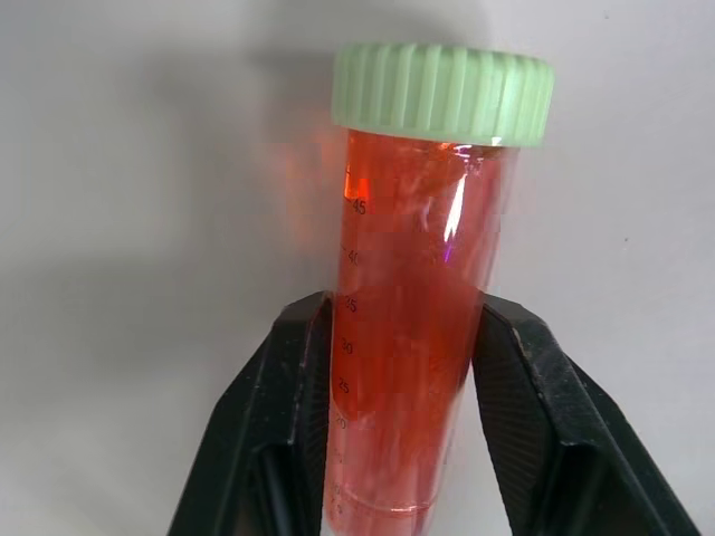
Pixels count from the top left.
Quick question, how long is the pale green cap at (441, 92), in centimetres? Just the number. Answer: 3.7
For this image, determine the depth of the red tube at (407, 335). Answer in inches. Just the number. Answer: 3.3
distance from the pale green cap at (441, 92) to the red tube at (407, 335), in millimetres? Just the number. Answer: 43
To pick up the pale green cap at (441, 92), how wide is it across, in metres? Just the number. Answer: 0.014
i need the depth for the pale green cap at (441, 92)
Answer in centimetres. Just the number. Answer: 6.7
